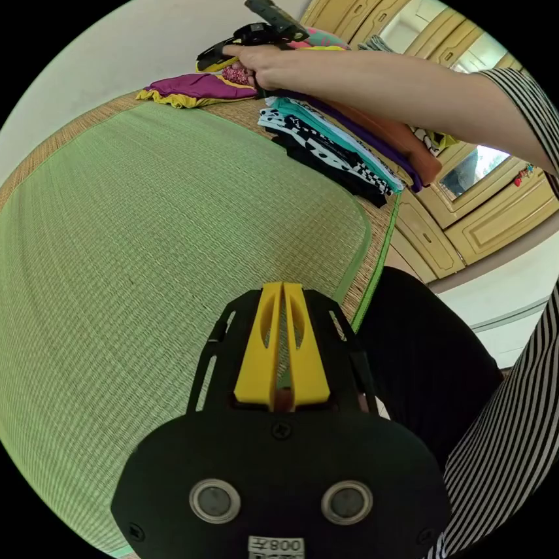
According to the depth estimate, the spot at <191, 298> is 12.7 centimeters from the camera.
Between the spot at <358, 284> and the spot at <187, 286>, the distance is 15.9 centimeters.
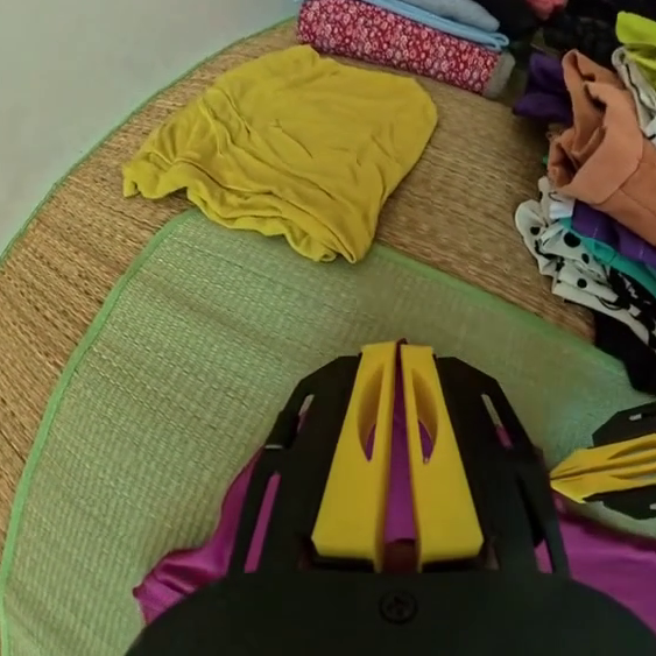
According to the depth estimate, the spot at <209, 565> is 20.8 centimeters from the camera.
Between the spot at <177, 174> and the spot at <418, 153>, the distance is 29.8 centimeters.
